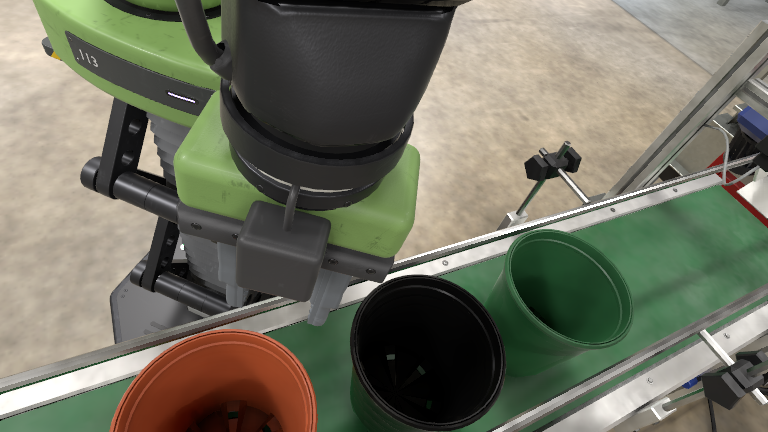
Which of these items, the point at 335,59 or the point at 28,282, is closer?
the point at 335,59

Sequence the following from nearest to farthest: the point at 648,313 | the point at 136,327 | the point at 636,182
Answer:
the point at 648,313 → the point at 636,182 → the point at 136,327

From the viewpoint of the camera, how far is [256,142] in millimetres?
136

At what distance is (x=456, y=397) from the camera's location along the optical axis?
482mm

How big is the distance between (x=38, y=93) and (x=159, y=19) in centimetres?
173.1

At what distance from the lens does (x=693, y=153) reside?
68.28 inches

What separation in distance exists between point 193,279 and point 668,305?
91.7 centimetres

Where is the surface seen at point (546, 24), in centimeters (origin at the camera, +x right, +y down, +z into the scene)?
(112.8, -133.0, 302.8)

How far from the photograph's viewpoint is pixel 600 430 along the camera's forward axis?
1.819 ft

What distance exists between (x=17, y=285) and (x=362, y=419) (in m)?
1.274

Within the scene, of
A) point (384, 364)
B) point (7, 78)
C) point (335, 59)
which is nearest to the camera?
point (335, 59)

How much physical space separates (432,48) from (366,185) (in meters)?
0.054

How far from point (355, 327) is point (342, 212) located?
0.855ft

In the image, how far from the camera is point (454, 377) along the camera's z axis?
1.647 ft

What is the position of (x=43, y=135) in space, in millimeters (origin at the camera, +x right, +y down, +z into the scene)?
(-1239, -293, 1587)

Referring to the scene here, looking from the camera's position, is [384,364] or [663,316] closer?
[384,364]

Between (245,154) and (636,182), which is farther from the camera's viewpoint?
(636,182)

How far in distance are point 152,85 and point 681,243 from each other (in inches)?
34.72

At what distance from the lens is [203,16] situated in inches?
4.36

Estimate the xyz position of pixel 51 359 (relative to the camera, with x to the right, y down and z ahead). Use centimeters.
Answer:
(-87.1, 37.6, 114.3)

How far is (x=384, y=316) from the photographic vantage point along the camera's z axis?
489mm

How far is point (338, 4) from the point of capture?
0.118m

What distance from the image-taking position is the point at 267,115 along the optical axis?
0.128m
